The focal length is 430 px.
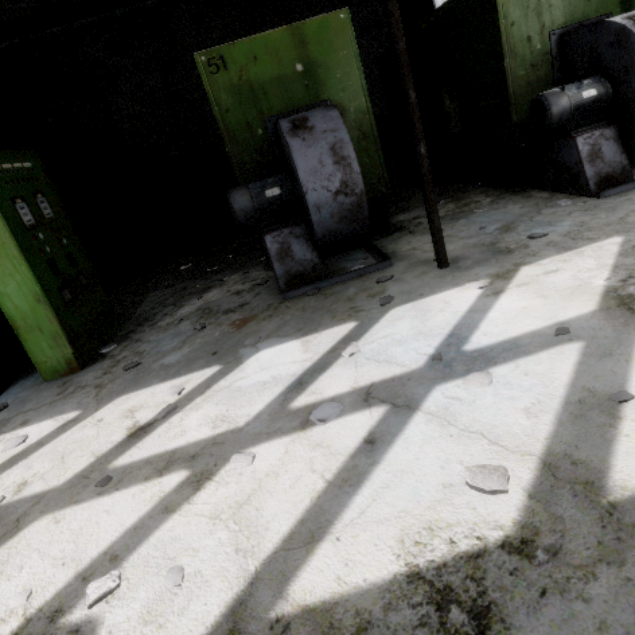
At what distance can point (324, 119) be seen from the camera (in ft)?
14.9

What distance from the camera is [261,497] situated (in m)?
2.38

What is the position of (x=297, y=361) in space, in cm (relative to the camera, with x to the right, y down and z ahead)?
(-16, 35, 363)

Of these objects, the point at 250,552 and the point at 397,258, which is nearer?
the point at 250,552

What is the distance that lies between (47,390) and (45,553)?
8.57 ft

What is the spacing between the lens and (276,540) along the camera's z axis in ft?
6.92

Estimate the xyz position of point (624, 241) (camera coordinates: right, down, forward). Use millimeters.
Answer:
(2799, -700, 3855)

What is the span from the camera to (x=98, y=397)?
4128 millimetres

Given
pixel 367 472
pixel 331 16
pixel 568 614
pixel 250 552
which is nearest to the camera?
pixel 568 614

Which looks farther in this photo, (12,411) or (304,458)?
(12,411)

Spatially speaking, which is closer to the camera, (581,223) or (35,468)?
(35,468)

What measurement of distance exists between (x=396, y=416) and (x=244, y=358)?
69.7 inches

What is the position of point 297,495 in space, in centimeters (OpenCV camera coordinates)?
(-10, 92, 231)

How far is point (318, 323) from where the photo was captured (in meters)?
4.19

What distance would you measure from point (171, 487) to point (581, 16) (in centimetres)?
730

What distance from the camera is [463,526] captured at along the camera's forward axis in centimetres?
189

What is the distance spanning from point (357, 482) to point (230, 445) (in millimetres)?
965

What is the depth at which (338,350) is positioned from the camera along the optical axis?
3.59m

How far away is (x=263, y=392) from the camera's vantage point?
3346 millimetres

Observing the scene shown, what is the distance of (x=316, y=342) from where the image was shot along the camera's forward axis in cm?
384

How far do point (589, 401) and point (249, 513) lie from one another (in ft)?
6.14

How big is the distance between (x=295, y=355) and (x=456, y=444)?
5.68 feet

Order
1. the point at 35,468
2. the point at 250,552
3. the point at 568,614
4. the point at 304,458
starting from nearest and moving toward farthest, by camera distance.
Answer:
the point at 568,614
the point at 250,552
the point at 304,458
the point at 35,468
